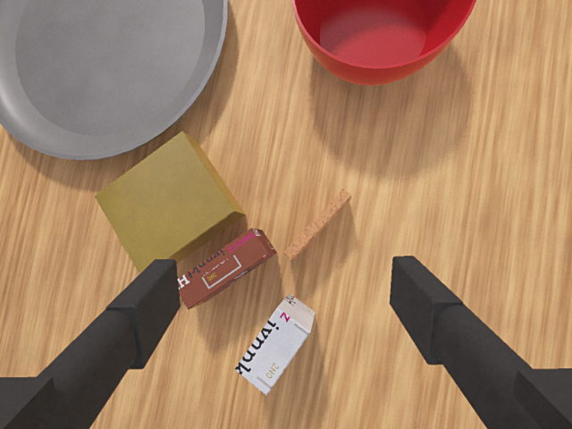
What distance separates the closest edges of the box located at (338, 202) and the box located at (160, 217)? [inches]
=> 1.7
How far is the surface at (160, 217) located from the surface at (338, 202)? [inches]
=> 5.0
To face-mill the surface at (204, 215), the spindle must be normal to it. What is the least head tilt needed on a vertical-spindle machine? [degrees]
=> 0
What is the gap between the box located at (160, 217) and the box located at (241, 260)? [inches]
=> 0.7
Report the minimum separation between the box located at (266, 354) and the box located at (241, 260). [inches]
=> 1.2
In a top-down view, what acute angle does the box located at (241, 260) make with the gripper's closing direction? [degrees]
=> 33
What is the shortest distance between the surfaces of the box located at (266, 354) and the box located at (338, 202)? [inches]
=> 1.0
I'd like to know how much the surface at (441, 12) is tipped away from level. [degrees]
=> 66
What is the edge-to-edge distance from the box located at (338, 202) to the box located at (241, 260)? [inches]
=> 0.3
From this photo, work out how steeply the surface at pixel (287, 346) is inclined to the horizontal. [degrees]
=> 0
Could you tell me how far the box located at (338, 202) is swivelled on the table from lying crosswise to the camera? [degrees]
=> 46
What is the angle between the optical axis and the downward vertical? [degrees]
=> 9
